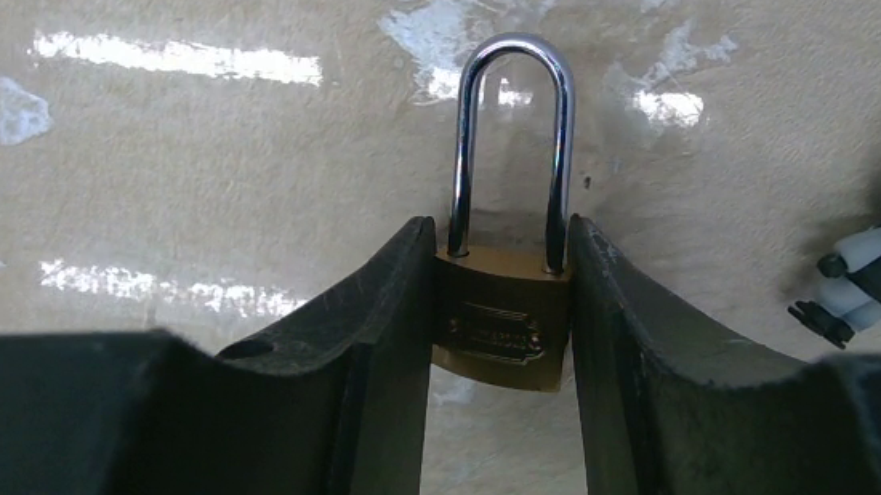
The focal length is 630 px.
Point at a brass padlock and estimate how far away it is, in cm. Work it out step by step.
Position in the image: (502, 314)
Edge pixels: (497, 384), (519, 34)
Size in the image = sqrt((519 - 497)^2 + (384 - 34)^2) = 351 px
Real size ≈ 7.7 cm
Depth = focal length * real size / size in the image = 630 * 7.7 / 351 = 13.8 cm
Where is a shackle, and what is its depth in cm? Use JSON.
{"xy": [502, 45], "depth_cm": 14.4}
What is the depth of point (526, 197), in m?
0.153
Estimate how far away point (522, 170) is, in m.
0.152
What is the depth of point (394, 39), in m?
0.151
